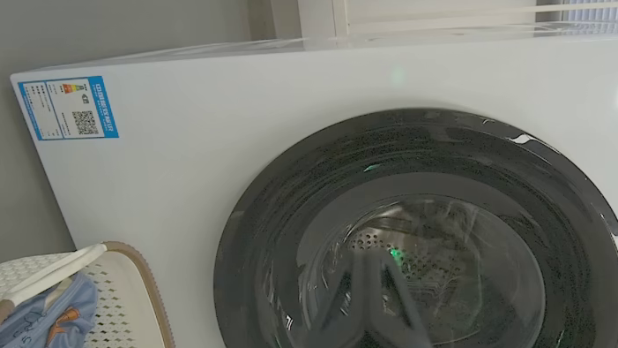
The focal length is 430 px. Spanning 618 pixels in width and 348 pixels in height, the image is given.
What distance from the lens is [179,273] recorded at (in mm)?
559

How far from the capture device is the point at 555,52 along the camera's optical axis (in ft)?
1.174

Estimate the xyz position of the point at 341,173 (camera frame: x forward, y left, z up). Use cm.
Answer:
(43.3, -3.1, 0.1)

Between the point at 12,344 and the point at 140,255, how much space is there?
0.461ft

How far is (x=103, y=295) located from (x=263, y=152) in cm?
26.9

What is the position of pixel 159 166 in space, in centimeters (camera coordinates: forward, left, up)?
(50.5, 16.0, 0.8)

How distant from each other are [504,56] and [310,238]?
0.896ft

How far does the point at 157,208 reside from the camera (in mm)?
529

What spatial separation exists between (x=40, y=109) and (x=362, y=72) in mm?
354

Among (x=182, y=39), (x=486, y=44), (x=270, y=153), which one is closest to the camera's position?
(x=486, y=44)

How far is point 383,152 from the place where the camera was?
0.410 meters

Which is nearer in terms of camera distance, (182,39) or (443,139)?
(443,139)

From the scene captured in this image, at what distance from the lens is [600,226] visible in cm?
38.0

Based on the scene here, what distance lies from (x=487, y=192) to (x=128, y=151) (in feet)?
1.250

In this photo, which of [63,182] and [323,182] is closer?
[323,182]

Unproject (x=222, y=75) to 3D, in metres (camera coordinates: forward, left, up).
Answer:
(0.448, 0.083, 0.096)

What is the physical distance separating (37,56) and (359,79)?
1.332 feet

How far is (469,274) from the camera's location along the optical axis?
49.7 centimetres

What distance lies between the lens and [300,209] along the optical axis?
1.525 ft

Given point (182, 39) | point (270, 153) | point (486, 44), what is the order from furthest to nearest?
point (182, 39), point (270, 153), point (486, 44)

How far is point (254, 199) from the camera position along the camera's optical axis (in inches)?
18.09

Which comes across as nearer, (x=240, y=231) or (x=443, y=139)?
(x=443, y=139)

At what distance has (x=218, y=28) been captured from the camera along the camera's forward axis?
3.020ft
